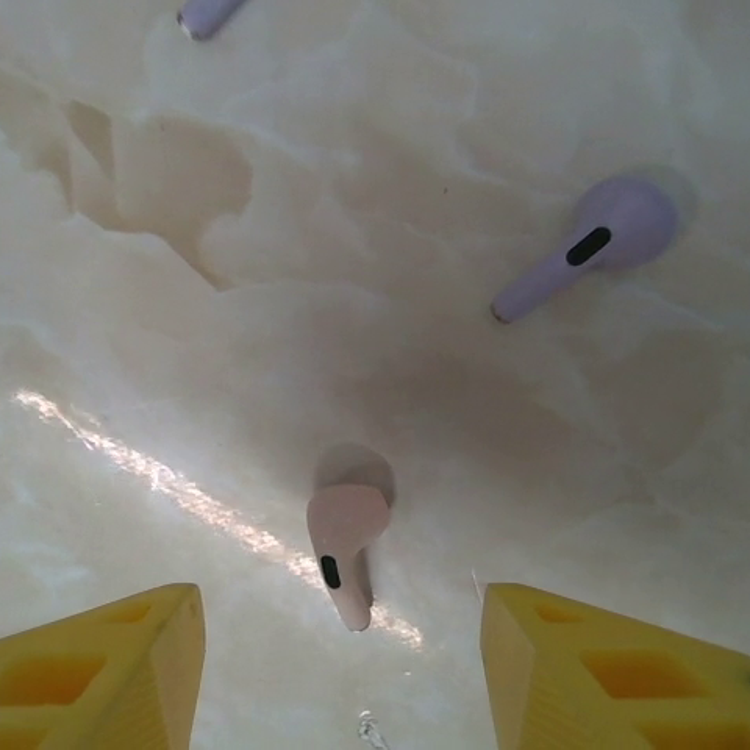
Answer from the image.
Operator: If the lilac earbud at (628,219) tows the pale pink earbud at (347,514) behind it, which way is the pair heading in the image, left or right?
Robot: right
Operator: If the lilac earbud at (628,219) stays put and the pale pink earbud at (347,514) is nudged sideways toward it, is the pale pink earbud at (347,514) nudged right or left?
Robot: right
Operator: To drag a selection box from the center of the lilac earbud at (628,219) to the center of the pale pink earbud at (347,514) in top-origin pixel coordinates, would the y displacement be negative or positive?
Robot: positive
